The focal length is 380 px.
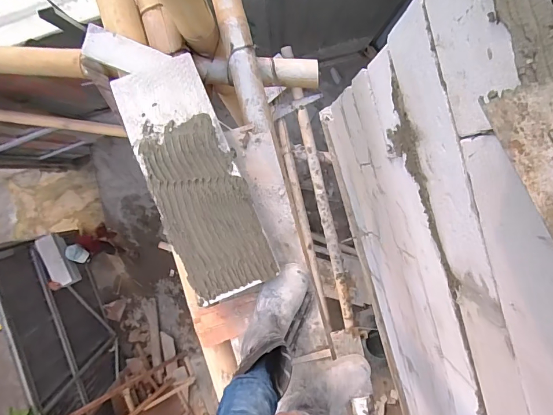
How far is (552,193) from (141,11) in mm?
956

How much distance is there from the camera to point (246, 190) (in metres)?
0.873

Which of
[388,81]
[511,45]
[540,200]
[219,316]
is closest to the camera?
[540,200]

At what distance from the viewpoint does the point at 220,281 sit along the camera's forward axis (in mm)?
887

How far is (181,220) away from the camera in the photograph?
870mm

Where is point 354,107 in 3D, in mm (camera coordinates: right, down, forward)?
(256, -330, 1245)

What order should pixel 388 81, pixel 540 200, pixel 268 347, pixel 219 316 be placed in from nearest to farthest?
pixel 540 200, pixel 268 347, pixel 388 81, pixel 219 316

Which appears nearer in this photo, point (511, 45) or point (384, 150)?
point (511, 45)

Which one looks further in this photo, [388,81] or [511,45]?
[388,81]

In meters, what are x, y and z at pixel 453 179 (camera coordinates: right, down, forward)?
(0.322, -0.050, 0.678)

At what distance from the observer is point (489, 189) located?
0.572 meters

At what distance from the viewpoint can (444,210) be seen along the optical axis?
75.7cm

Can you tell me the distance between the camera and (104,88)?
1006mm

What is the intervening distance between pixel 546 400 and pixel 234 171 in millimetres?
714

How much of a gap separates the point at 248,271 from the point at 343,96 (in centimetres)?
75.9

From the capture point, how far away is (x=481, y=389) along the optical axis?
2.797ft

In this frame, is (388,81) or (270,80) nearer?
(388,81)

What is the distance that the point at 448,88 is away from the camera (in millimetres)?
598

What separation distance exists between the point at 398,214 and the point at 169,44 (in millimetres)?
770

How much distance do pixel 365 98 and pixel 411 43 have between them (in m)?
0.395

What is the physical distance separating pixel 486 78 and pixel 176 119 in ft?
2.065

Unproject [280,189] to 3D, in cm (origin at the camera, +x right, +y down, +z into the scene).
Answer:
(1.0, -4.4, 94.7)

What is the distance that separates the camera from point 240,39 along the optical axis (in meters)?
0.922
